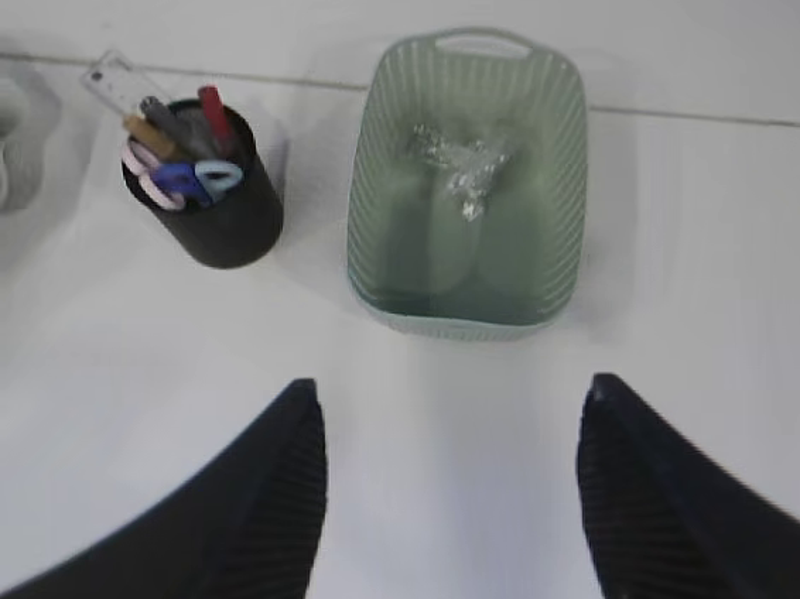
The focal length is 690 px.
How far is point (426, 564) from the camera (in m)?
0.457
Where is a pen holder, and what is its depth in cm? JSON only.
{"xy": [211, 221], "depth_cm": 43.8}
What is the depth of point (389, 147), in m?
0.520
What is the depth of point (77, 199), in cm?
54.0
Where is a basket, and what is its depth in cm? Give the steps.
Pixel: (369, 221)
Endpoints: (354, 169), (586, 185)
Size in pixels = √((586 - 354)² + (185 - 169)²) = 233 px
Actual size ≈ 15.7 cm
Distance from the camera = focal length · actual size / size in pixels = 690 · 15.7 / 233 = 46.5 cm
